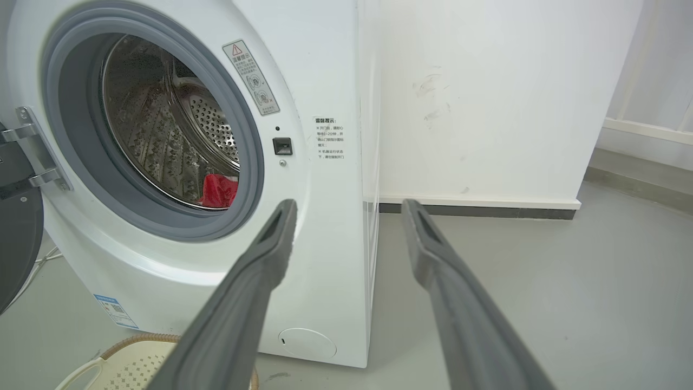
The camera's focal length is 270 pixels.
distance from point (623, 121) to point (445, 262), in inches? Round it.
66 in

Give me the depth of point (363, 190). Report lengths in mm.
338 mm

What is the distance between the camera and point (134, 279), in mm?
505 mm

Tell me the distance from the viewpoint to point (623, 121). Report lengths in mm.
1158 mm

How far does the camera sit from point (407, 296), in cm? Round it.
71 cm

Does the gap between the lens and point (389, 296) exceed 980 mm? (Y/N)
N

